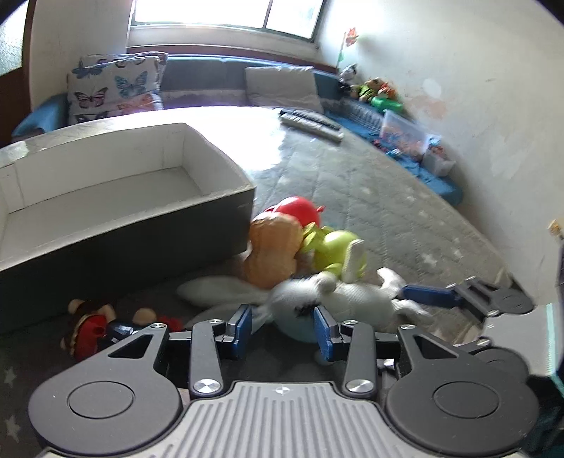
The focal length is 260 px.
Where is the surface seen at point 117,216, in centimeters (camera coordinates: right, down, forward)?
(-17.4, -3.4, 23.5)

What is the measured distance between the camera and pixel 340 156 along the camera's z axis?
0.501 metres

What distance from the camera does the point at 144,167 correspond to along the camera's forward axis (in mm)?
303

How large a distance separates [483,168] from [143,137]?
1.957 m

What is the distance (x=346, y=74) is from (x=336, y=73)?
0.247 meters

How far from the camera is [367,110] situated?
1853 millimetres

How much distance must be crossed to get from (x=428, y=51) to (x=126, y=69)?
2.136 m

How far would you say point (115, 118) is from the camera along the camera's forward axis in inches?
17.51

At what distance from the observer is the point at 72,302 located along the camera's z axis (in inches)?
5.67

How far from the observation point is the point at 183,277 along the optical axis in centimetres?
21.4

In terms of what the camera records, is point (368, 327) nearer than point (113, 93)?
Yes

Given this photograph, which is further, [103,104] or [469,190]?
[469,190]

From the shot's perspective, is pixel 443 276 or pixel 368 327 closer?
pixel 368 327

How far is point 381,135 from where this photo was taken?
1.722 meters

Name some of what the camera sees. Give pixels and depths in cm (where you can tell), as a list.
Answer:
- orange toy (273, 247): 20.1 cm
- red ball toy (296, 210)
- white plush rabbit (353, 299): 17.6 cm
- green toy (335, 250): 22.1 cm
- empty dark box (123, 243): 15.9 cm

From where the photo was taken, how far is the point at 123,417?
0.044m

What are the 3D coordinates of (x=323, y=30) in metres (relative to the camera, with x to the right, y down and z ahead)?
(0.438, -2.419, 2.139)

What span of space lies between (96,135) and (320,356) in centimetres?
33.7
